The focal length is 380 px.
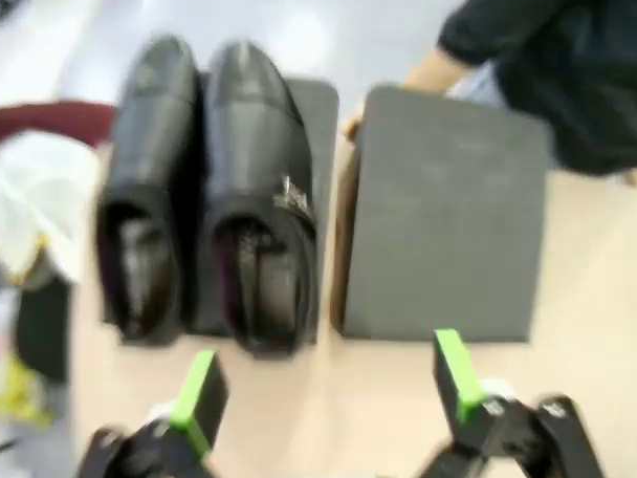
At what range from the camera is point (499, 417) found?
8.9cm

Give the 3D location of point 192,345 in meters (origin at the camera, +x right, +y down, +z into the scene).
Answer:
(-0.137, 0.115, 0.387)

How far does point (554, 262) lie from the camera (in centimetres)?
45.9

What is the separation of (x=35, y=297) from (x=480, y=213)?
103.7cm

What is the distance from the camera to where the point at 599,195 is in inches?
19.54

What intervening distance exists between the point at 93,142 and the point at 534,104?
0.696m

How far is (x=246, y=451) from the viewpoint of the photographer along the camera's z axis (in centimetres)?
37.0

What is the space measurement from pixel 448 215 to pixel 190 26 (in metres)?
1.670

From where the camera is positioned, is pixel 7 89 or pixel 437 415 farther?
pixel 7 89

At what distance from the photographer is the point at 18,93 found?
1386 mm

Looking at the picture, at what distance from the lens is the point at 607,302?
458mm

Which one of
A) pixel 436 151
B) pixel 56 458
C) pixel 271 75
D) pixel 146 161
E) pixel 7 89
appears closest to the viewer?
pixel 146 161

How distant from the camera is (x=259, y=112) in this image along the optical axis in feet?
0.896

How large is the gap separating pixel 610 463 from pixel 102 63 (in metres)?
2.192

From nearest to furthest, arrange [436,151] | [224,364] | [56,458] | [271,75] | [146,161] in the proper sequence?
[146,161], [271,75], [436,151], [224,364], [56,458]

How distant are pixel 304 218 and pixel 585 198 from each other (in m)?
0.487

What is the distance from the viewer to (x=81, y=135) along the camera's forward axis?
570mm

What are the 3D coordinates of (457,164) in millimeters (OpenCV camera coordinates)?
(136, -74, 352)

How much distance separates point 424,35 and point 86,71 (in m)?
1.635

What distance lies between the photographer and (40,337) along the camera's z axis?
0.793 metres

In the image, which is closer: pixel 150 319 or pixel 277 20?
pixel 150 319

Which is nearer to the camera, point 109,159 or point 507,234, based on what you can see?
point 109,159

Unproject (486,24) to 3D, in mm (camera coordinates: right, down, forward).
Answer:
(189, -242, 354)
